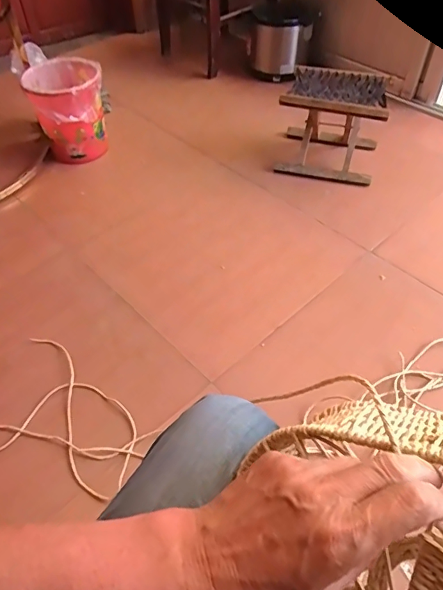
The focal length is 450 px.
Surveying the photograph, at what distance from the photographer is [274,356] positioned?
40.58 inches

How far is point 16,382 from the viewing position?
992 millimetres

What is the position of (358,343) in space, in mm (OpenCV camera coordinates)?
(317, 112, 1047)

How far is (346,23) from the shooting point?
1764 millimetres

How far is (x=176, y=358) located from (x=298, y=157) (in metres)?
0.807

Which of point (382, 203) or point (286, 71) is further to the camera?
point (286, 71)

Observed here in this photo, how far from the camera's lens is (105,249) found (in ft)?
4.089

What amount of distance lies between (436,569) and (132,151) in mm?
1470

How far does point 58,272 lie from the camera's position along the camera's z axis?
48.16 inches

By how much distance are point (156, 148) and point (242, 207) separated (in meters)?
0.409

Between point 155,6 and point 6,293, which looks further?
point 155,6

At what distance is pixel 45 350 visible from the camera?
3.430 feet

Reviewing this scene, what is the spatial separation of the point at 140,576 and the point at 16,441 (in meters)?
0.753

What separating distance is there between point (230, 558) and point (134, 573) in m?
0.056

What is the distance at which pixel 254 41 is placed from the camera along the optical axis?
70.59 inches

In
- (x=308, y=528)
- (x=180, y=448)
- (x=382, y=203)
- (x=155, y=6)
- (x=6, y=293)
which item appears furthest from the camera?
(x=155, y=6)

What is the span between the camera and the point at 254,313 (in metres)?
1.132

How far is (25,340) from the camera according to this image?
106.2 cm

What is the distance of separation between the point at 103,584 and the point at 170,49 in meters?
2.140

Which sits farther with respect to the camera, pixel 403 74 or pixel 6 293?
pixel 403 74

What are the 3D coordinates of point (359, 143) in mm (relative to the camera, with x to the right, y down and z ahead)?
(468, -514, 1534)

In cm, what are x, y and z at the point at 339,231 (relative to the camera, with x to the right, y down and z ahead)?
(33.8, -18.2, 129.4)

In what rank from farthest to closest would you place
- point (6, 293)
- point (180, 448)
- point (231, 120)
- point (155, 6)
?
point (155, 6)
point (231, 120)
point (6, 293)
point (180, 448)
